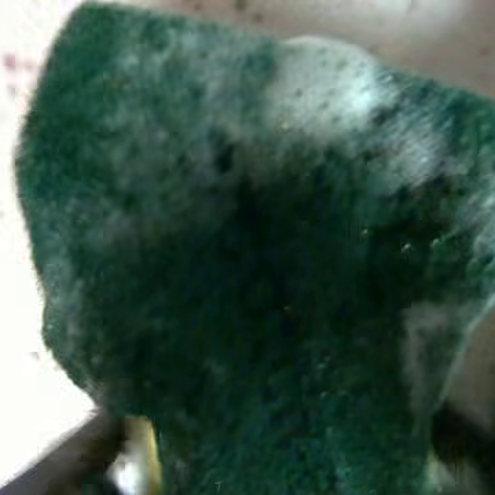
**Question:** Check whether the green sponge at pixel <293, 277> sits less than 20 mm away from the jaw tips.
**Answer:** no

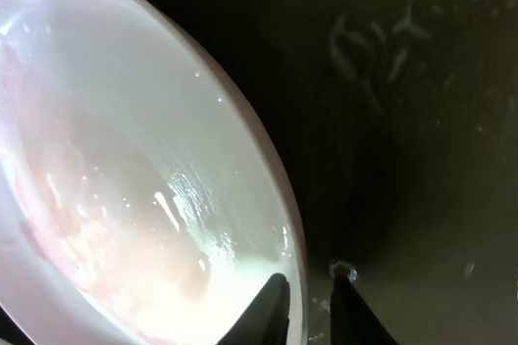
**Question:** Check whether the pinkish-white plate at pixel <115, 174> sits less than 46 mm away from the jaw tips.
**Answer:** no

